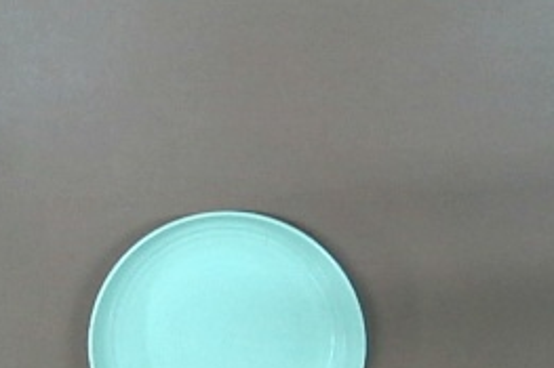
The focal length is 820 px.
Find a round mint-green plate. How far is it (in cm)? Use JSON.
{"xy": [226, 326], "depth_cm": 60.5}
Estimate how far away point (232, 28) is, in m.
0.579
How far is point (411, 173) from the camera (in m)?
0.590
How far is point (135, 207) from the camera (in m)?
0.599
